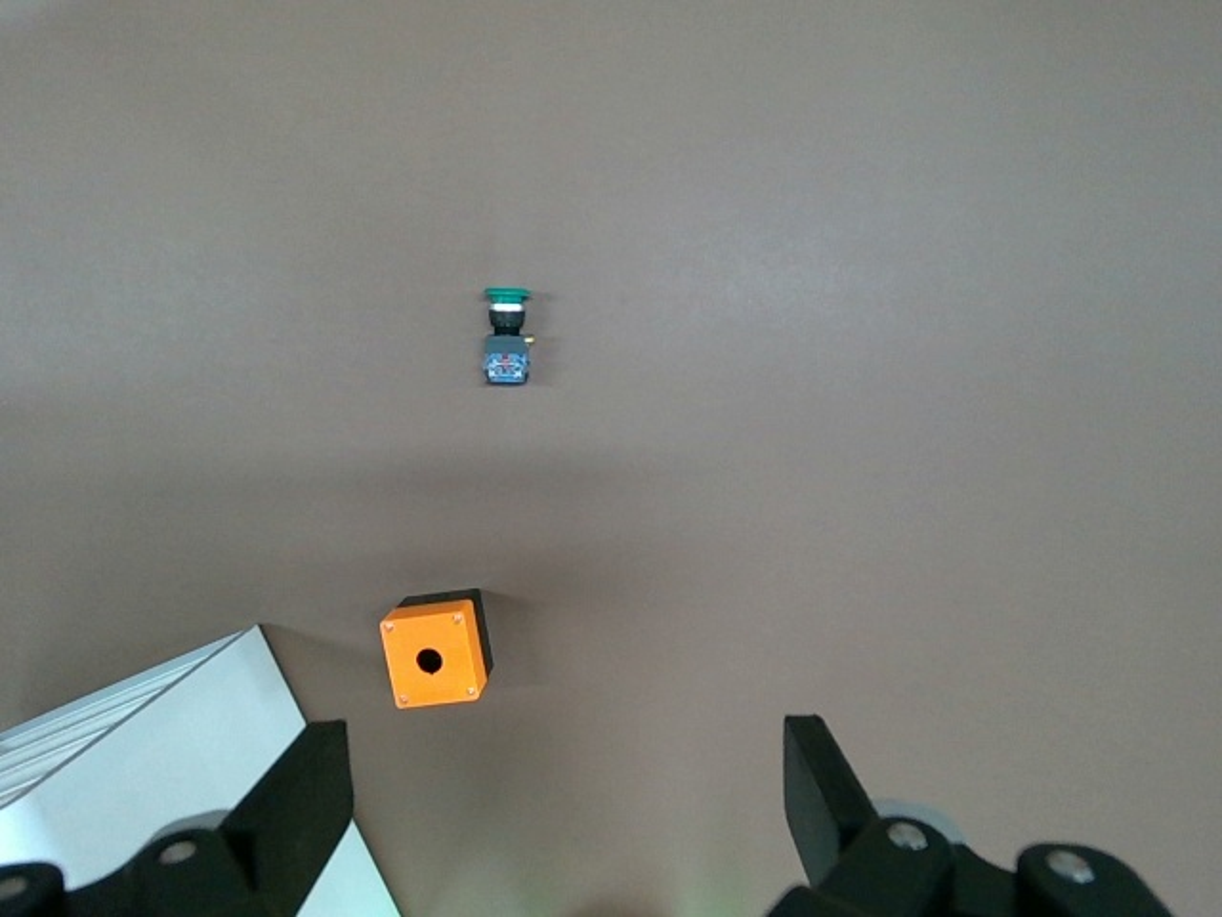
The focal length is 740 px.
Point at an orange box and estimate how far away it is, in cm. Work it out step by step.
Pixel: (434, 639)
Endpoints: (428, 595), (445, 701)
Apparent span = sqrt((445 - 428)**2 + (701 - 595)**2) = 107 px
Real span ~ 9.0 cm
Depth = focal length * real span / apparent span = 740 * 9.0 / 107 = 62.2 cm
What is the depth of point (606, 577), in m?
0.66
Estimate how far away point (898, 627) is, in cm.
65.8
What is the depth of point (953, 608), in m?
0.65
